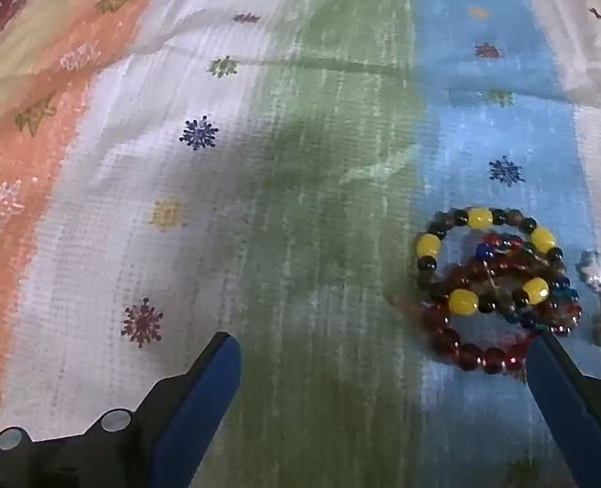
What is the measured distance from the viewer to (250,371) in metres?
0.18

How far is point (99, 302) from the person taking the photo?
194mm

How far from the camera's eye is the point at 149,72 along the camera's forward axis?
25.9 cm

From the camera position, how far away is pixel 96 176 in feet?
0.74

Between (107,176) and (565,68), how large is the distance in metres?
0.34

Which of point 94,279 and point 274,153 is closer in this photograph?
point 94,279

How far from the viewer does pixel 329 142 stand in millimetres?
240

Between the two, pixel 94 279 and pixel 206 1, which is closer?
pixel 94 279

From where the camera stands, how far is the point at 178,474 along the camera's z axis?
0.08 metres

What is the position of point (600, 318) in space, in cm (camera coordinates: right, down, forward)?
(16.8, 4.5, 19.0)

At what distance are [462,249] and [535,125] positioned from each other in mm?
114

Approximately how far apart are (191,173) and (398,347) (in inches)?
5.66

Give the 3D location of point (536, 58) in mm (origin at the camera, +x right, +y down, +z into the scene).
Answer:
(183, -151, 271)

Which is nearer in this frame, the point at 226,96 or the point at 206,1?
the point at 226,96

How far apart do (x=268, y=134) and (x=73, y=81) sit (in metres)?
0.16

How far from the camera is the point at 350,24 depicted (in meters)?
0.28

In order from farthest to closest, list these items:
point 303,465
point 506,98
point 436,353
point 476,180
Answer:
point 506,98 → point 476,180 → point 436,353 → point 303,465

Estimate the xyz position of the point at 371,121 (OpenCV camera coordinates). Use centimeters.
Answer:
(4.2, -7.5, 24.6)

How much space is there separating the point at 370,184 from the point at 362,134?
36mm

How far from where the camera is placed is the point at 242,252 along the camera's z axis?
207 mm

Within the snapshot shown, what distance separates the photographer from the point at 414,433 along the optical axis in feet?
0.56

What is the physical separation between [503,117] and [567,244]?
0.10 meters

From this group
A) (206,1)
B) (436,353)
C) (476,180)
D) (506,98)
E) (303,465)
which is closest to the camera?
(303,465)
